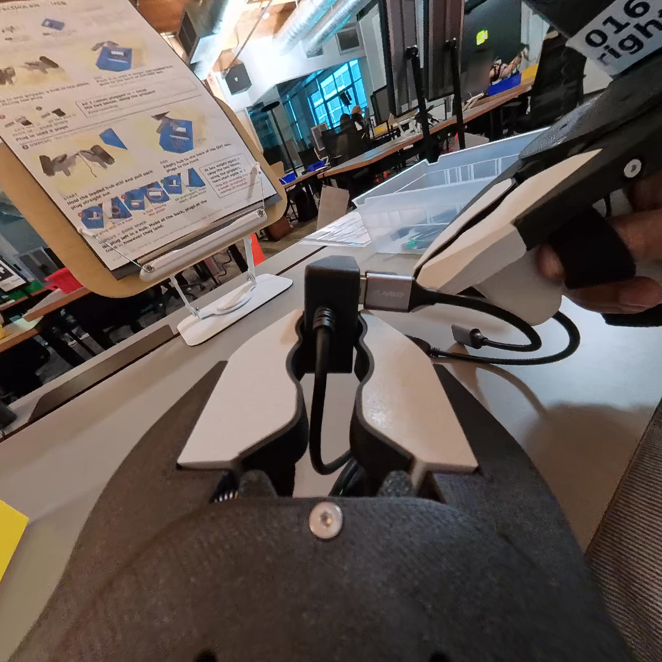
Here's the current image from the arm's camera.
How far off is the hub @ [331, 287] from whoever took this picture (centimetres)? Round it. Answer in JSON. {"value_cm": 11}
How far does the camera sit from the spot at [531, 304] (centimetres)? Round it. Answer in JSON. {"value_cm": 13}
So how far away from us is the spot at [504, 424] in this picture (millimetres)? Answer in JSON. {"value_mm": 188}
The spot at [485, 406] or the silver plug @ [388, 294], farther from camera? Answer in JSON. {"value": "spot at [485, 406]"}
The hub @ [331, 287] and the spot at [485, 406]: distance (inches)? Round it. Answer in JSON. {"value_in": 6}
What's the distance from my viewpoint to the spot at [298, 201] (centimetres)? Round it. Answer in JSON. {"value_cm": 483}
